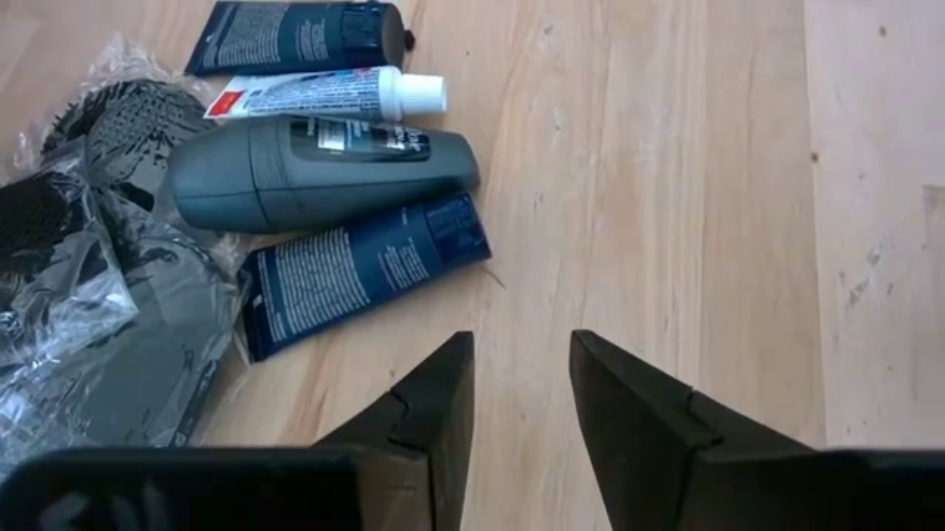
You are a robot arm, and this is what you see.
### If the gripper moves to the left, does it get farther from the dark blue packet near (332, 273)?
no

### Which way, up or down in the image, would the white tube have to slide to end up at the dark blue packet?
down

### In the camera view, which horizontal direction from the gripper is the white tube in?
left

